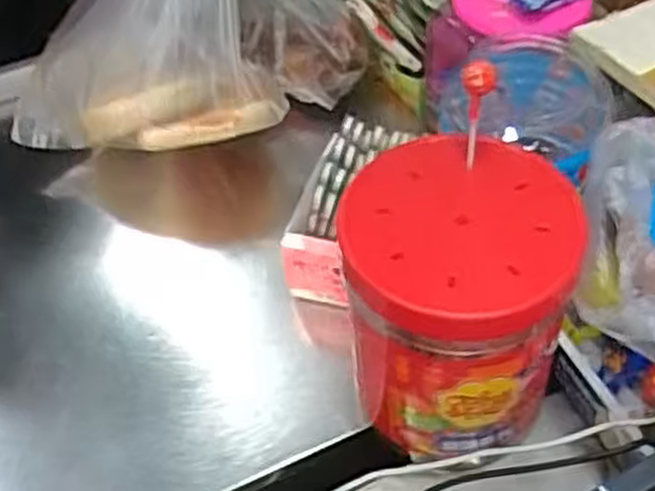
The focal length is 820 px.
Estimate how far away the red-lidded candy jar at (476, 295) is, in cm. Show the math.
Opposite edges: (459, 133), (459, 455)
True span ≈ 22.2 cm
Apparent span = 455 - 133 = 322 px
Distance from the camera = focal length × true span / apparent span = 820 × 22.2 / 322 = 56.5 cm
